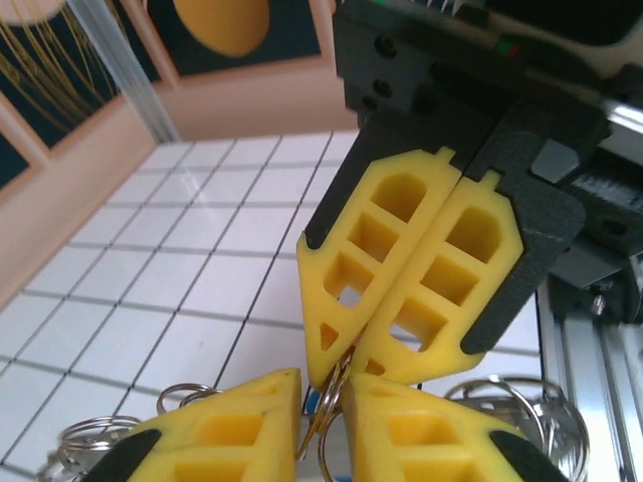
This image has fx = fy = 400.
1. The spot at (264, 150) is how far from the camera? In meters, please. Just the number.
0.721
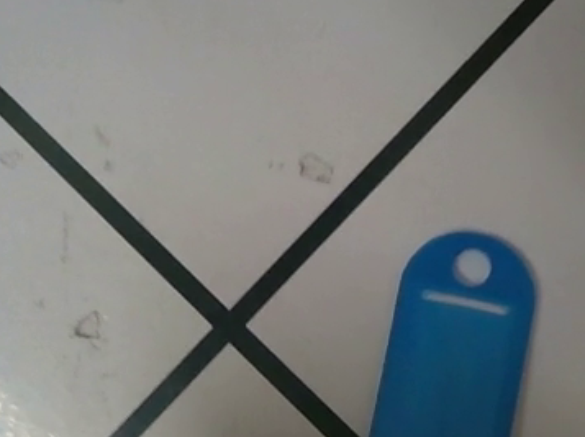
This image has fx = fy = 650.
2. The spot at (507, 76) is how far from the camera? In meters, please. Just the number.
0.114
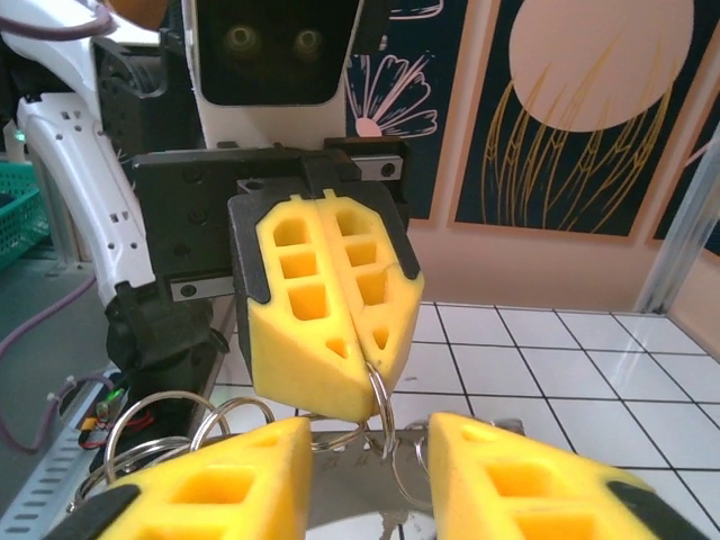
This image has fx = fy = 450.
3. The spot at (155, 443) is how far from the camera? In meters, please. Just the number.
0.419
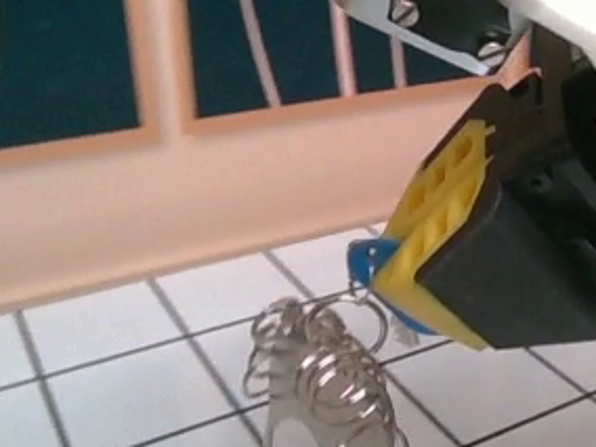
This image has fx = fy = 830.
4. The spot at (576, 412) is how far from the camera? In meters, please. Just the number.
0.504
